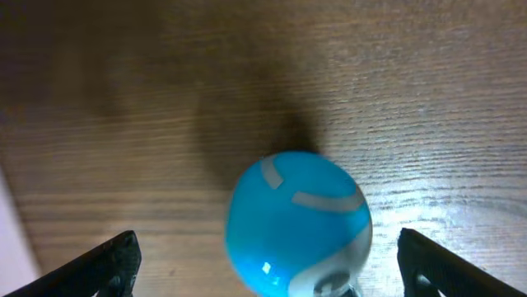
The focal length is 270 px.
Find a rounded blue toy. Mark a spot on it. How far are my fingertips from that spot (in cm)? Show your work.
Where the fingertips would meet: at (260, 245), depth ~ 9.5 cm
Rounded blue toy: at (299, 225), depth ~ 8.6 cm
Forward = object depth - fingertip depth = 8.6 - 9.5 = -0.9 cm
Right of the fingertips ~ 1.2 cm
Down from the fingertips ~ -1.0 cm
Straight-line distance = sqrt(forward**2 + right**2 + down**2) = sqrt((-0.9)**2 + 1.2**2 + (-1.0)**2) = 1.8 cm
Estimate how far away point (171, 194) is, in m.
0.148
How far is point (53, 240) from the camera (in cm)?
16.1
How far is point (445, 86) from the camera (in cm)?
12.5
